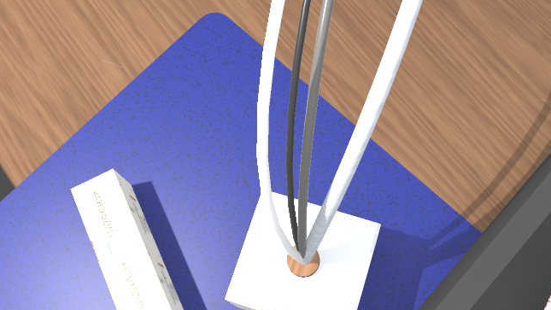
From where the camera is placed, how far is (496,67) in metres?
0.54

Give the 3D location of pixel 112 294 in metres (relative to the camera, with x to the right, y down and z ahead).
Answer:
(-0.114, 0.097, 0.467)

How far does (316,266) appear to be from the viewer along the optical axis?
1.433ft

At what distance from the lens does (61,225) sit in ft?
1.76

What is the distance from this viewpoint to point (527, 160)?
51.6cm

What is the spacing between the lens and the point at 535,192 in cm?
28.8

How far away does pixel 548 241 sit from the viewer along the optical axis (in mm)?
492

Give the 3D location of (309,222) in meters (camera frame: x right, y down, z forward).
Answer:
(0.023, 0.046, 0.451)

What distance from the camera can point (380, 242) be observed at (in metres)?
0.51

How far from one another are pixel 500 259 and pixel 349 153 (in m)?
0.10

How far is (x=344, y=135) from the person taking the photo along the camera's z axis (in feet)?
1.76

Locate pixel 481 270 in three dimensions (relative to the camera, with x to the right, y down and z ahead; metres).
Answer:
(0.088, 0.049, 0.280)

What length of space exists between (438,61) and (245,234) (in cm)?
21.6

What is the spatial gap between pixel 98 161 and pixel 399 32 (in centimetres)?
32.4

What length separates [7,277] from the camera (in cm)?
52.7
